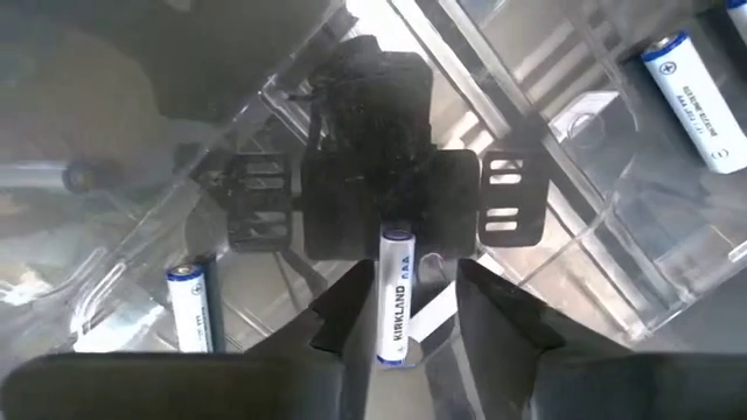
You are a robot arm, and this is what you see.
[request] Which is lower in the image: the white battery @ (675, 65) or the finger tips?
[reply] the finger tips
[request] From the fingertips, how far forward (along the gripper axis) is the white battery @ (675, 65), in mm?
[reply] 12
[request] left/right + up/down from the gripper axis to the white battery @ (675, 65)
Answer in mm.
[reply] 70 to the right, 57 up
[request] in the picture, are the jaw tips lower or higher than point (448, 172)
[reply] lower
